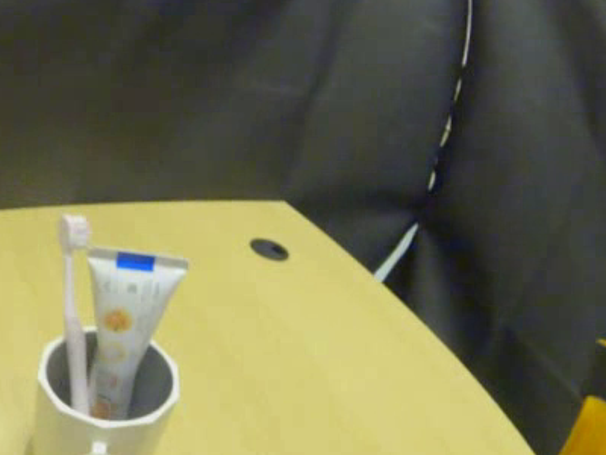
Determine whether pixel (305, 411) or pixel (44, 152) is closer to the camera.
pixel (305, 411)
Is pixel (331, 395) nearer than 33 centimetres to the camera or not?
no
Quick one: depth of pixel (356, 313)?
66.8 centimetres
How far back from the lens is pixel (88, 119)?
56.7 centimetres
